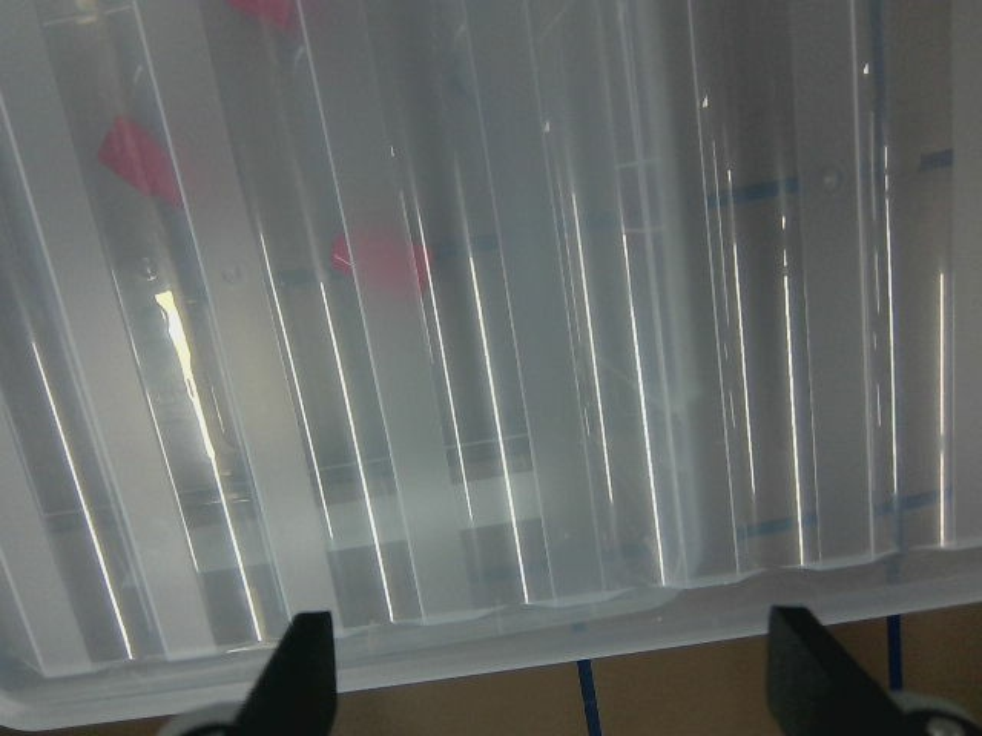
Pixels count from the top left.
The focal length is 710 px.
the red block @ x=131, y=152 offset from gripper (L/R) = left: 15.8 centimetres
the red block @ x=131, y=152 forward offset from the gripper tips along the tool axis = 13.8 centimetres
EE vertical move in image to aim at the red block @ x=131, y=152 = up
